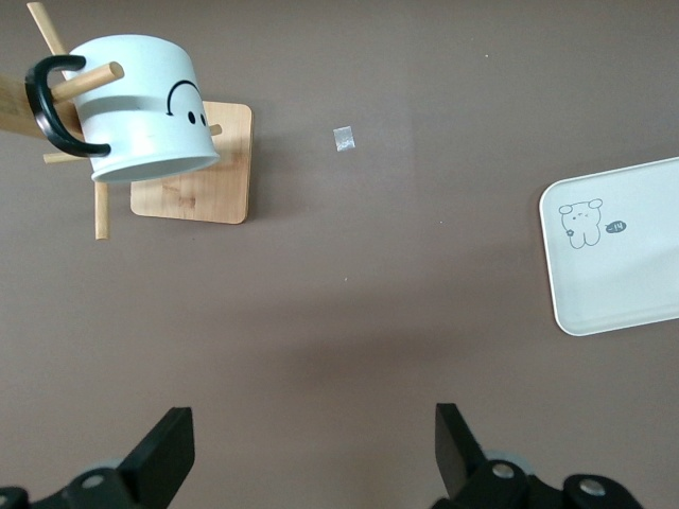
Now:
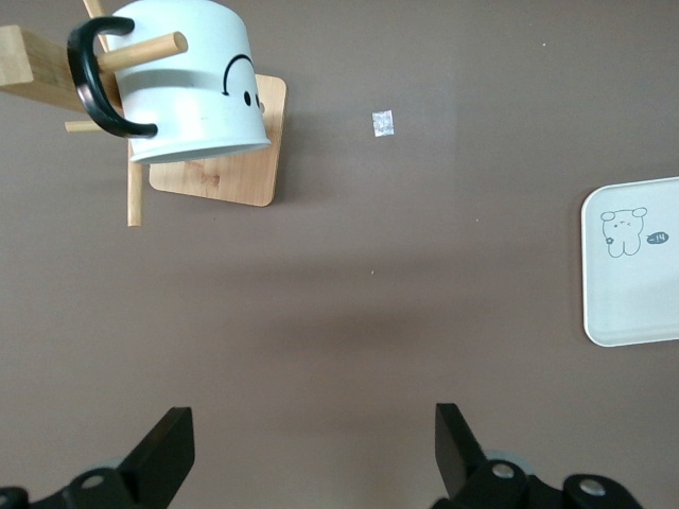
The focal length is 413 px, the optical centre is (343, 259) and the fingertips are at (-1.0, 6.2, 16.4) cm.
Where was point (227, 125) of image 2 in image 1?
[173, 141]
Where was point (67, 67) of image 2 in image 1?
[26, 99]
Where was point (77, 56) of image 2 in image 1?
[33, 89]
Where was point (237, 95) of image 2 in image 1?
[181, 115]
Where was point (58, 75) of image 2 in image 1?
[19, 106]
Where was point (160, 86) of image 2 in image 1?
[111, 111]
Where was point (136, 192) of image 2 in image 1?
[102, 208]
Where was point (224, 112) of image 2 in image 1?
[169, 130]
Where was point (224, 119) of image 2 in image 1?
[169, 136]
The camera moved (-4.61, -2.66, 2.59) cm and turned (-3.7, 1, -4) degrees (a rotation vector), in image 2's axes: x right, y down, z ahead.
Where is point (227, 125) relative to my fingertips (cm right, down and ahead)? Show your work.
Same point in image 1: (173, 141)
Lens distortion: small
Corrected for the turn = (173, 141) rotated by (3.7, -1, 4) degrees = (171, 98)
Shift in x = 171 − 227 = -56 px
Pixels from centre = 171 − 343 = -172 px
Depth = (focal length × move right − pixels from centre × move ahead) / shift = (413 × (-4.61) − (-172) × 2.59) / (-56) = (-1903.93 − (-445.48)) / (-56) = -1458.45 / (-56) = 26.0 cm
Right of the camera = (x − centre x) × depth / focal length = (227 − 343) × 26.0 / 413 = -7.3 cm
Down from the camera = (y − centre y) × depth / focal length = (125 − 259) × 26.0 / 413 = -8.4 cm
From the fingertips = (right, down, depth) − fingertips = (-7.3, -8.4, 26.0) − (-1.0, 6.2, 16.4) = (-6.3, -14.6, 9.6) cm
If I closed now, would that point be between the fingertips? no
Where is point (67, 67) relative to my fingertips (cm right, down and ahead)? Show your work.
Same point in image 1: (26, 99)
Lens distortion: small
Corrected for the turn = (26, 99) rotated by (3.7, -1, 4) degrees = (18, 42)
Shift in x = 18 − 67 = -49 px
Pixels from centre = 18 − 343 = -325 px
Depth = (focal length × move right − pixels from centre × move ahead) / shift = (413 × (-4.61) − (-325) × 2.59) / (-49) = (-1903.93 − (-841.75)) / (-49) = -1062.18 / (-49) = 21.7 cm
Right of the camera ≈ -14.7 cm
Down from the camera ≈ -10.2 cm
From the fingertips = (right, down, depth) − fingertips = (-14.7, -10.2, 21.7) − (-1.0, 6.2, 16.4) = (-13.7, -16.4, 5.3) cm
If I closed now, would that point be between the fingertips? no
